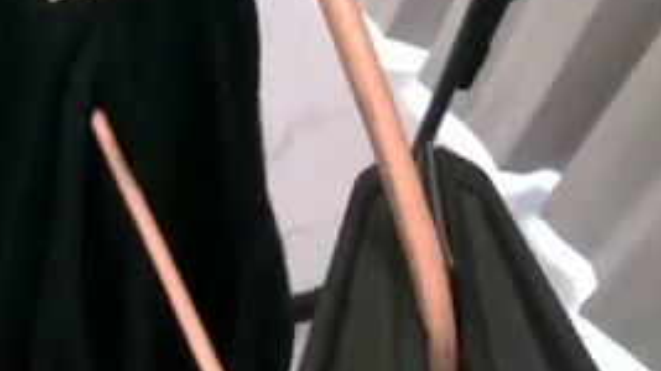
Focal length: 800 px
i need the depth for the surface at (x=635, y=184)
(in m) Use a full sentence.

The depth of the surface at (x=635, y=184) is 1.32 m.

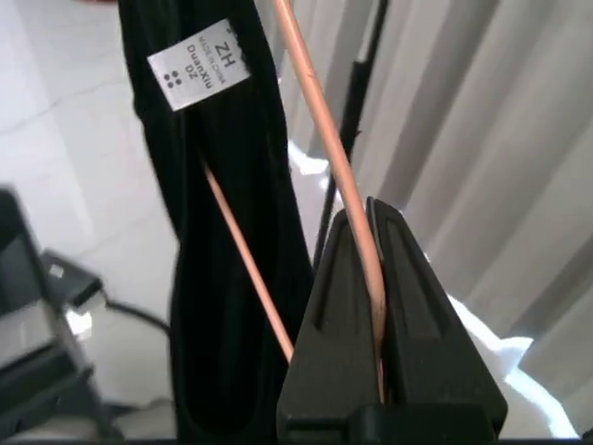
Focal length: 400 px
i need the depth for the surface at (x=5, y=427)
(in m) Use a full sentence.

The depth of the surface at (x=5, y=427) is 0.36 m.

